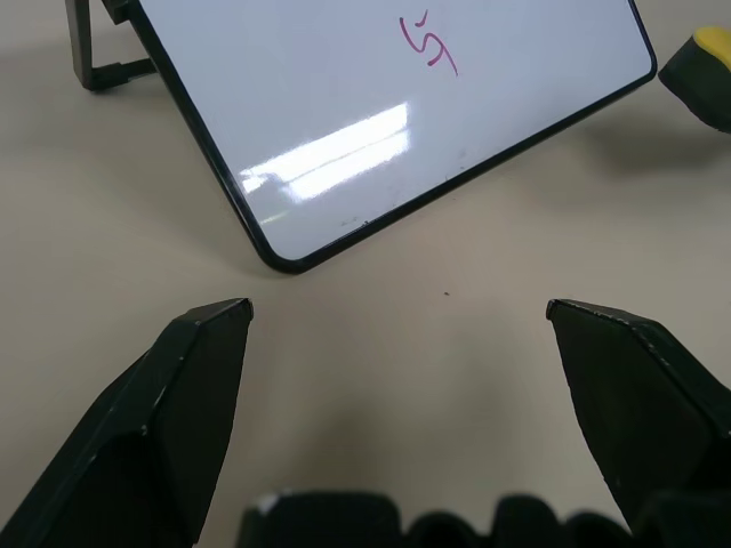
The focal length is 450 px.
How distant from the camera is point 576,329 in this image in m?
0.091

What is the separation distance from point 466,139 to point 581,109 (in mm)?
79

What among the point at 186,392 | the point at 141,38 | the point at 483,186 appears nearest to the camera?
the point at 186,392

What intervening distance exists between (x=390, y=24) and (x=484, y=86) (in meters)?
0.051

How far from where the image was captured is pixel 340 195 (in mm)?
166

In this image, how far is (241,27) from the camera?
0.514 ft

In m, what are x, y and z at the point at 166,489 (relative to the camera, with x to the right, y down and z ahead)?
(-0.027, 0.029, 0.061)

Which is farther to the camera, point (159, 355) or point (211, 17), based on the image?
point (211, 17)

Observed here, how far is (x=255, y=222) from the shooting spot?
0.150 meters

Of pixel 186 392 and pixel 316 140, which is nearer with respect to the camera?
pixel 186 392

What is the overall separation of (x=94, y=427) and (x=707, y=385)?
0.278 feet

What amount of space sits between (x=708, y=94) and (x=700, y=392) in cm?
15.8

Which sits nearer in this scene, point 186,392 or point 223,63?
point 186,392

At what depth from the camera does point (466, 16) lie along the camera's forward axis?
206 millimetres

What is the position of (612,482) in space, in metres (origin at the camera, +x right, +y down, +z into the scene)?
(0.043, 0.036, 0.077)

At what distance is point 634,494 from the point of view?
2.81 inches

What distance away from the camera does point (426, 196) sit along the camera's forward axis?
0.600ft

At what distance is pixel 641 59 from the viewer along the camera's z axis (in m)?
0.255

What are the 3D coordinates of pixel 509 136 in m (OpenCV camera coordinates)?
(0.066, -0.064, 0.206)

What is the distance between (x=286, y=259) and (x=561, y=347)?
9.0 cm

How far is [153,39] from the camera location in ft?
0.468

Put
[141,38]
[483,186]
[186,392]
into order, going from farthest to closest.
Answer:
1. [483,186]
2. [141,38]
3. [186,392]

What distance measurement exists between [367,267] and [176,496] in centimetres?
11.3
